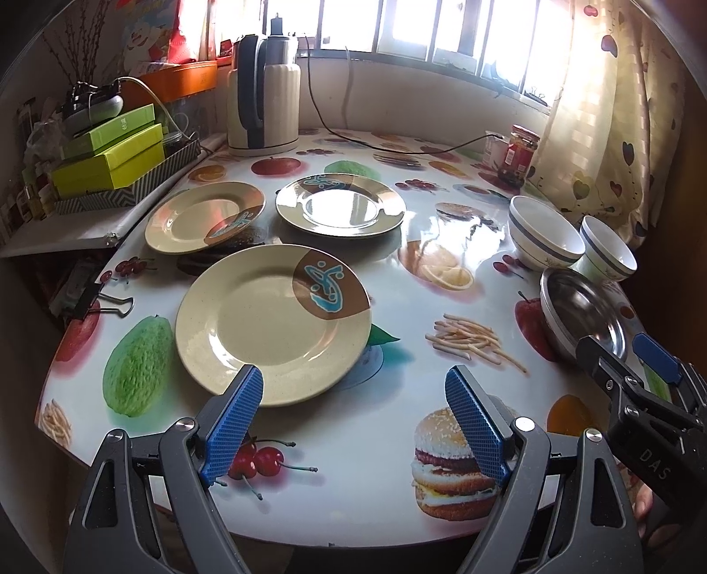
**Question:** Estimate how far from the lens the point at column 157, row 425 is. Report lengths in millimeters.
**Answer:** I'd say 134 mm.

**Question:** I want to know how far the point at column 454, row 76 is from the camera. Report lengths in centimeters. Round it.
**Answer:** Estimated at 49 cm.

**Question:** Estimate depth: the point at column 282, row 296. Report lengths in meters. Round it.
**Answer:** The point at column 282, row 296 sits about 0.22 m away.

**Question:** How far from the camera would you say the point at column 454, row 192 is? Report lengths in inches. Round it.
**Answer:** Estimated at 16 in.

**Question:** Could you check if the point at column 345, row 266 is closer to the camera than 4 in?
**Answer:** no

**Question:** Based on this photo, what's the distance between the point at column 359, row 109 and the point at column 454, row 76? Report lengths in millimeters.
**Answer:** 275 mm

